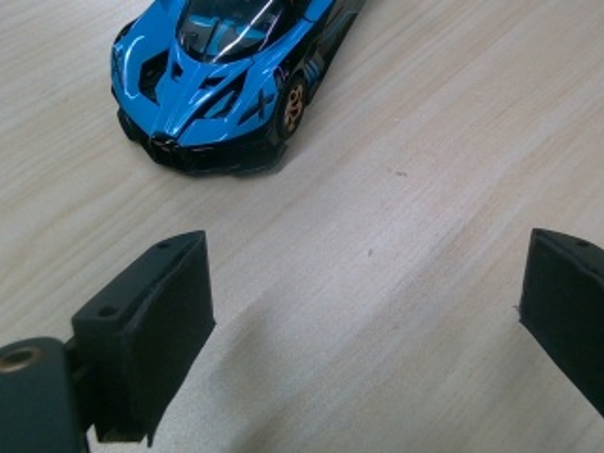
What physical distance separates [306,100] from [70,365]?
0.393ft

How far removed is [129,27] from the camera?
0.153 m

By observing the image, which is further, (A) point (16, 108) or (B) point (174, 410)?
(A) point (16, 108)

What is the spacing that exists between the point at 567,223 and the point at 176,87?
14.0 cm

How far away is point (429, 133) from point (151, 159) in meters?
0.102

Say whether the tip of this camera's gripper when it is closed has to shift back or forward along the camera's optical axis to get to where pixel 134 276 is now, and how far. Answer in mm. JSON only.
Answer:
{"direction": "back", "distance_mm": 37}

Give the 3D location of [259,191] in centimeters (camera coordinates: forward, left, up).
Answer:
(14.7, 1.5, 1.2)

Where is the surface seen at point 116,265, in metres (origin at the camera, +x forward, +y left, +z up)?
(0.138, 0.061, -0.013)

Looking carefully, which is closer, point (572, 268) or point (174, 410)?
point (572, 268)

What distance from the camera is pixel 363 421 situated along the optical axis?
0.365 ft

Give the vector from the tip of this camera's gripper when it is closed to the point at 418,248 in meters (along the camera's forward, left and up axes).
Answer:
(0.019, -0.021, 0.000)

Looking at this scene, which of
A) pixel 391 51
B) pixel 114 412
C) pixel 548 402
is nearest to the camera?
pixel 114 412

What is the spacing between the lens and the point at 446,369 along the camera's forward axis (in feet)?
0.378

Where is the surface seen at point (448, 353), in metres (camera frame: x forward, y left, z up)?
(0.117, -0.043, -0.037)

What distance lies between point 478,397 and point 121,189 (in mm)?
135

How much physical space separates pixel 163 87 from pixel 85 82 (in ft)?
0.175

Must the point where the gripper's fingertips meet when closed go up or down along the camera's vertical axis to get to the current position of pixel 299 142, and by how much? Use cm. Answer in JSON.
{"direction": "up", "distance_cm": 3.9}

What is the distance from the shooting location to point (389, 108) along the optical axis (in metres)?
0.158

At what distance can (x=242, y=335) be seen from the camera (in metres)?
0.125

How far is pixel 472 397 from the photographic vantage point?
11.1 cm

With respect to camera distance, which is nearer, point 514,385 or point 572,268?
point 572,268

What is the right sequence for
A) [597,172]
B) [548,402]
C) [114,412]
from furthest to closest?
[597,172] → [548,402] → [114,412]

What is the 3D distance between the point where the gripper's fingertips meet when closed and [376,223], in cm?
2.7

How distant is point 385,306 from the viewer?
125 millimetres

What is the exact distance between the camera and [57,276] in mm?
138

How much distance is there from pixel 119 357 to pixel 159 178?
0.099m

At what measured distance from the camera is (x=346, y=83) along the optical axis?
166 millimetres
